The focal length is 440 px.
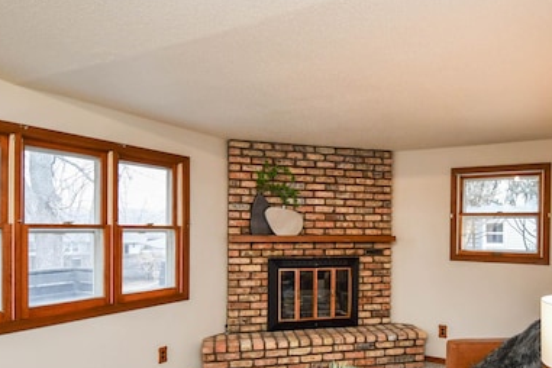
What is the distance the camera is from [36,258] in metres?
3.09

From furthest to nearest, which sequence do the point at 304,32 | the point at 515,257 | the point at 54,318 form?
the point at 515,257 > the point at 54,318 > the point at 304,32

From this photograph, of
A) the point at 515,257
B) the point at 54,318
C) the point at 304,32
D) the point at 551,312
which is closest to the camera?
the point at 551,312

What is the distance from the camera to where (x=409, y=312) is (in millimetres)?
4293

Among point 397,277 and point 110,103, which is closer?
point 110,103

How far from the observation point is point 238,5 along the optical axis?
5.87 ft

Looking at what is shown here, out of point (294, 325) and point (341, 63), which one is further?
point (294, 325)

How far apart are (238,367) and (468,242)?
249 centimetres

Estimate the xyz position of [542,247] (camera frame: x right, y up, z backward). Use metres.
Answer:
(2.46, -0.57, -3.63)

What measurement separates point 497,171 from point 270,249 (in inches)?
91.6

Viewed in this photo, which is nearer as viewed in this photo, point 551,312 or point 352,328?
point 551,312

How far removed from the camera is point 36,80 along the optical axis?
2903 mm

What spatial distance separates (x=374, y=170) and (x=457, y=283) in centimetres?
144

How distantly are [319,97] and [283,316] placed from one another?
2.28 metres

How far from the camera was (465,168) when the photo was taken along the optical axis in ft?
13.5

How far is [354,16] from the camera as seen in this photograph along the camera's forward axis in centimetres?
179

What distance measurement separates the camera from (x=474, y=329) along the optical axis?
3.90 meters

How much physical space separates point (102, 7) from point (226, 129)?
2026mm

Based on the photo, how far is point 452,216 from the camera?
415 cm

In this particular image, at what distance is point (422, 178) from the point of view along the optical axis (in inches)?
173

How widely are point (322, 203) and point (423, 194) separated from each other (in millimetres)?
1062

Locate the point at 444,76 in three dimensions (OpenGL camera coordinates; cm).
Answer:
(93, 59, -236)

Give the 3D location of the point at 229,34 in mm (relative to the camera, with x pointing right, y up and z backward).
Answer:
(-180, 642, -2049)
